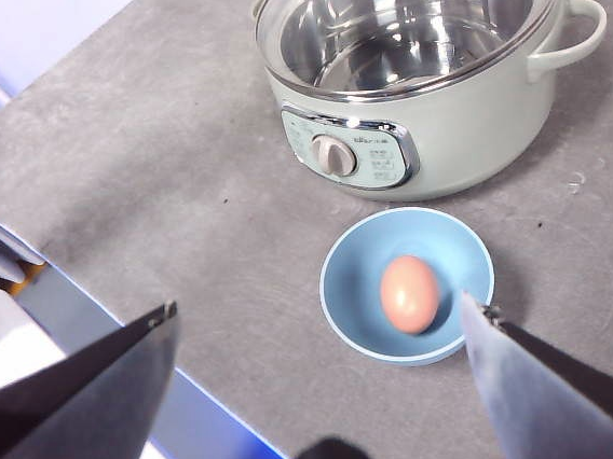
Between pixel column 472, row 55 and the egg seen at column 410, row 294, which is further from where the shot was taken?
pixel column 472, row 55
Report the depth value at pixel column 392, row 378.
about 14.1 inches
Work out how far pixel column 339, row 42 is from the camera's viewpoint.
about 18.7 inches
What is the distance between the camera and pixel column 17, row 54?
about 52.7 inches
